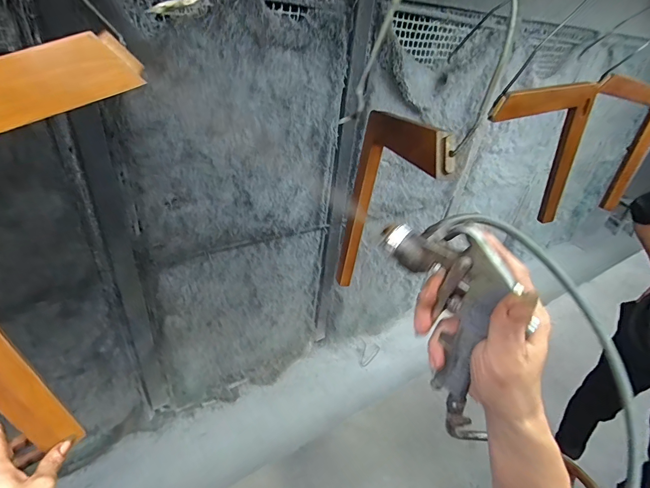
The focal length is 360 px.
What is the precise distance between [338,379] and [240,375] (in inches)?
30.85

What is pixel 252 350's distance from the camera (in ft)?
7.255

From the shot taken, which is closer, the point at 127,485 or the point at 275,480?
the point at 275,480

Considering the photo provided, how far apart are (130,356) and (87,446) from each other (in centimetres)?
54.2

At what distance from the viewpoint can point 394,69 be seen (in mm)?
1609

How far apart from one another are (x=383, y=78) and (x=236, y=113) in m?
0.699

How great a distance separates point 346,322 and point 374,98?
63.52 inches

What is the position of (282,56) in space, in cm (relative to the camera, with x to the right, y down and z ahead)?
(-16.9, -74.8, 141.7)

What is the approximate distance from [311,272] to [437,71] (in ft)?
4.225

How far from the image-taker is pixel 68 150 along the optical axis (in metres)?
1.188

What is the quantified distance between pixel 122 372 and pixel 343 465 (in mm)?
1145

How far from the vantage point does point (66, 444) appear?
1.600 feet

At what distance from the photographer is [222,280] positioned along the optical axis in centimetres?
183.6

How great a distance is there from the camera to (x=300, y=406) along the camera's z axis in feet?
6.900

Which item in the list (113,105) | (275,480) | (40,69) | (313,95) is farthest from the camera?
(313,95)

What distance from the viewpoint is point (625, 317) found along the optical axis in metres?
1.151

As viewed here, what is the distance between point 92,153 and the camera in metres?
1.222

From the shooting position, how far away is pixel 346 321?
105.33 inches

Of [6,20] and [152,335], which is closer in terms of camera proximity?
[6,20]

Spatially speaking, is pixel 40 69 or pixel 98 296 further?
pixel 98 296

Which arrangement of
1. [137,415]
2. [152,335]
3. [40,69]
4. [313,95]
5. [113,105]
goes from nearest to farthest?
[40,69] → [113,105] → [313,95] → [152,335] → [137,415]

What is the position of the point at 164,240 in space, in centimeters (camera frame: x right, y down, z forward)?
(-68.7, -1.4, 152.8)

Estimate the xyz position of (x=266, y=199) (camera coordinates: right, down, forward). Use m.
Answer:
(-0.279, -0.210, 1.702)
